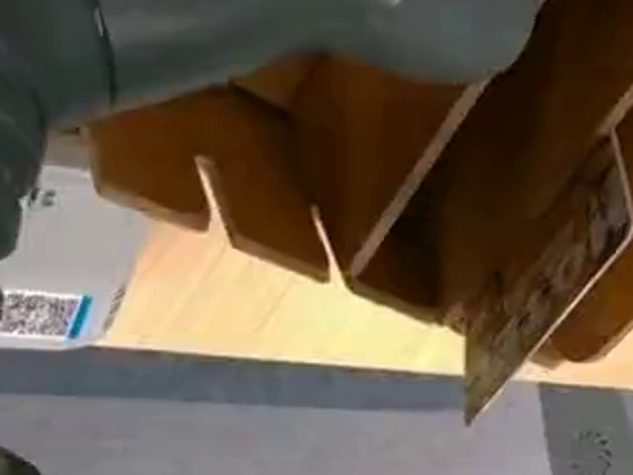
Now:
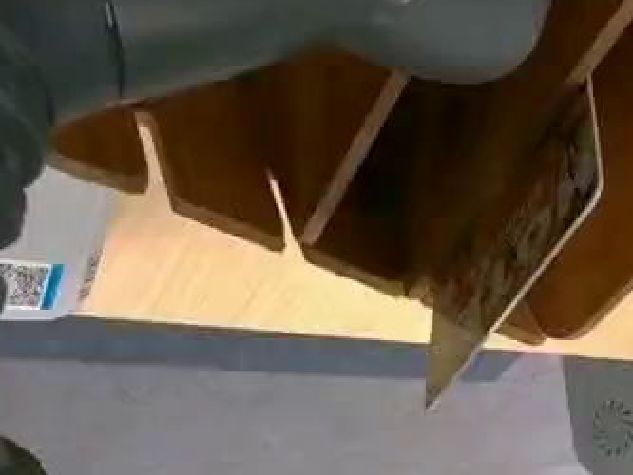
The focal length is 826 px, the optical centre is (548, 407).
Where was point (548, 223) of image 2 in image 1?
[582, 257]
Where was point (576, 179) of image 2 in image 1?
[608, 218]
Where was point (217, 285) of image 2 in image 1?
[230, 315]
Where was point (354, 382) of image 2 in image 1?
[331, 413]
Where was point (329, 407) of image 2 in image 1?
[306, 438]
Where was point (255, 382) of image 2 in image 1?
[231, 414]
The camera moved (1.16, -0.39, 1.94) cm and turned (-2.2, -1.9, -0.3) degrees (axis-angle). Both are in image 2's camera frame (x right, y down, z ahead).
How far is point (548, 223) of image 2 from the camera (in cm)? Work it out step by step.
Match in image 1: (582, 257)
Lens distortion: small
Without the rotation = (582, 257) rotated by (2.2, 1.9, 0.3) degrees = (611, 224)
Disparity in x = 611 - 548 = 63 px
Pixels from centre = 611 - 548 = 63 px
Depth = (focal length * move right - pixels from centre * move ahead) / disparity = (826 * 1.16 - 63 * 1.94) / 63 = (958.16 - 122.22) / 63 = 835.94 / 63 = 13.3 cm
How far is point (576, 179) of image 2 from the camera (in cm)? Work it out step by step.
Match in image 1: (608, 218)
Lens distortion: small
Without the rotation = (608, 218) rotated by (2.2, 1.9, 0.3) degrees = (637, 184)
Disparity in x = 637 - 576 = 61 px
Pixels from centre = 637 - 548 = 89 px
Depth = (focal length * move right - pixels from centre * move ahead) / disparity = (826 * 1.16 - 89 * 1.94) / 61 = (958.16 - 172.66) / 61 = 785.5 / 61 = 12.9 cm
